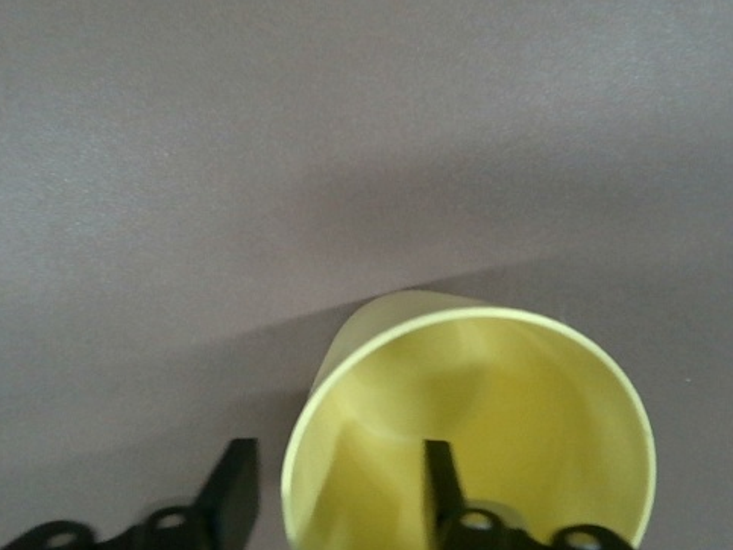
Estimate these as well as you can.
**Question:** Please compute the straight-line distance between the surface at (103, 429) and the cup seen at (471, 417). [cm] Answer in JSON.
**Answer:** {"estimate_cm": 12}

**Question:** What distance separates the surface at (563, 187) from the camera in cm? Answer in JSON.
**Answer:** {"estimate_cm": 20}

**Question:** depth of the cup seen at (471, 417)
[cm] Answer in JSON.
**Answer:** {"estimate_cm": 20}

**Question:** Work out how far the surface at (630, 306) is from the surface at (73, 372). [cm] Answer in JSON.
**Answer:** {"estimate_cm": 19}

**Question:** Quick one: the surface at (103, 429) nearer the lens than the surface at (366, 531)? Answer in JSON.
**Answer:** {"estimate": false}

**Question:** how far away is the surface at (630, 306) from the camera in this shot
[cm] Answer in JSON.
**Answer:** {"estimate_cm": 20}

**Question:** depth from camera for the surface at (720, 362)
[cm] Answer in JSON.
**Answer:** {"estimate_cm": 21}

